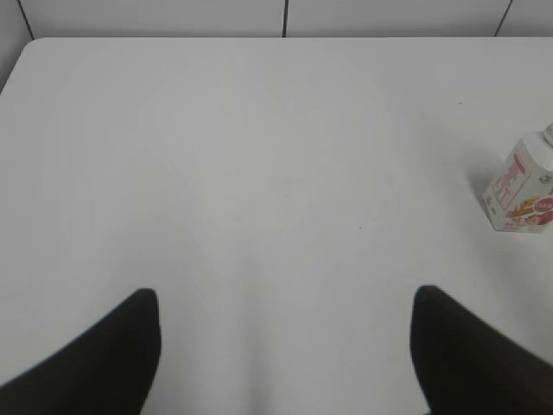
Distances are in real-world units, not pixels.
Going straight from point (336,276) to point (295,381) covers 9.4 cm.
The scene depth at point (295,381) is 30.8 cm.
The distance from the camera to point (336,276) is 36.5 cm.
